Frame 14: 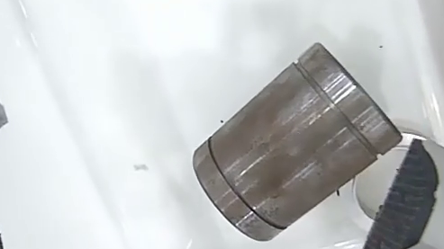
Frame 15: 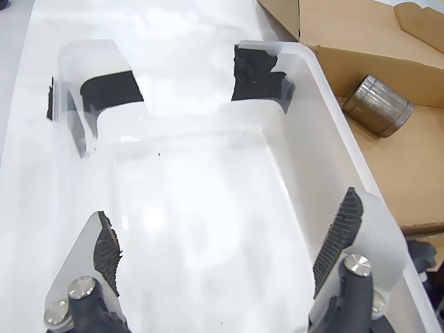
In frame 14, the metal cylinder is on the right.
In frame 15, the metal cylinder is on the right.
